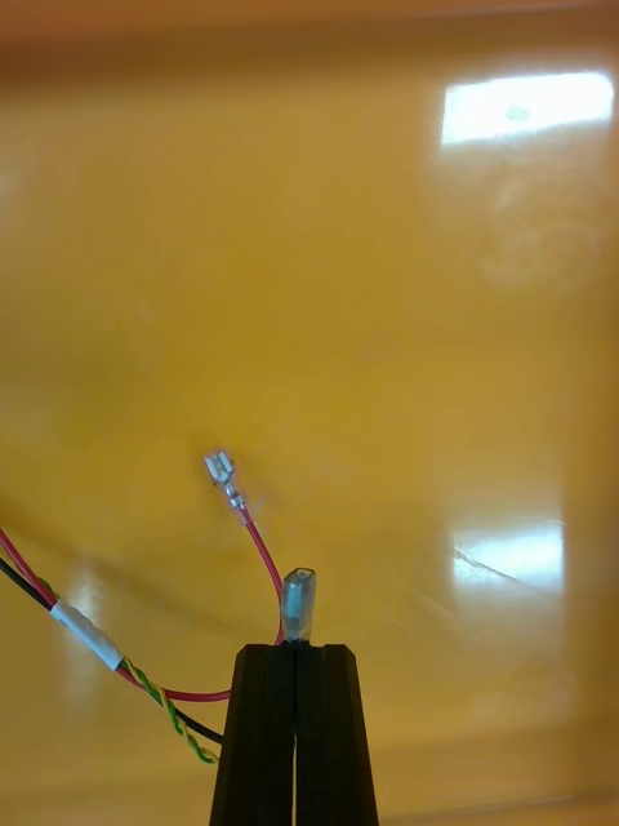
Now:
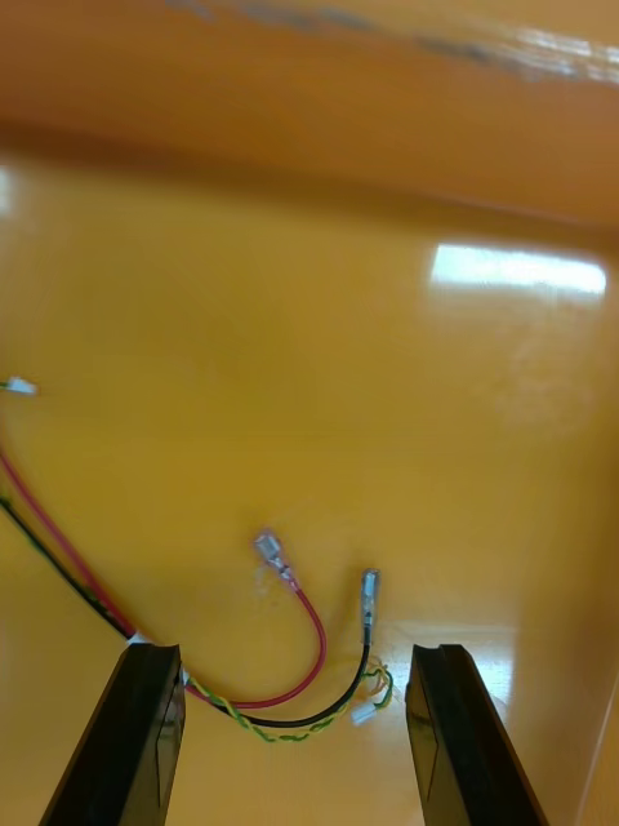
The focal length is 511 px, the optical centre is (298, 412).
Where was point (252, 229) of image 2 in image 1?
[146, 122]
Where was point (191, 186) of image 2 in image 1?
[60, 86]
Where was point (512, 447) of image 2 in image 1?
[513, 317]
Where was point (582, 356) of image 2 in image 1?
[582, 189]
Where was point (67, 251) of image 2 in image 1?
out of view
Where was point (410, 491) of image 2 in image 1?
[403, 391]
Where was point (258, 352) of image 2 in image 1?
[193, 271]
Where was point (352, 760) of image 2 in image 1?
[398, 671]
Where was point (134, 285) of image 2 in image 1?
[34, 225]
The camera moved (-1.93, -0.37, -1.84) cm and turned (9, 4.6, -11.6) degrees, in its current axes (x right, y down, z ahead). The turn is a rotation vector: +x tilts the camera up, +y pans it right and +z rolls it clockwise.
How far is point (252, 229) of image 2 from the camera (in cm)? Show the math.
Same point in image 1: (146, 122)
Lens distortion: small
With the camera's turn undone = (146, 122) rotated by (-9, -4.6, 11.6) degrees = (165, 188)
Shift in x = 165 − 252 = -87 px
Pixels from centre = 165 − 298 = -133 px
Depth = (focal length × move right − pixels from centre × move ahead) / shift = (511 × (-1.93) − (-133) × (-1.84)) / (-87) = (-986.23 − 244.72) / (-87) = -1230.95 / (-87) = 14.1 cm
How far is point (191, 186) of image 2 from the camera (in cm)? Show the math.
Same point in image 1: (60, 86)
Lens distortion: small
With the camera's turn undone = (60, 86) rotated by (-9, -4.6, 11.6) degrees = (92, 139)
Shift in x = 92 − 191 = -99 px
Pixels from centre = 92 − 298 = -206 px
Depth = (focal length × move right − pixels from centre × move ahead) / shift = (511 × (-1.93) − (-206) × (-1.84)) / (-99) = (-986.23 − 379.04) / (-99) = -1365.27 / (-99) = 13.8 cm
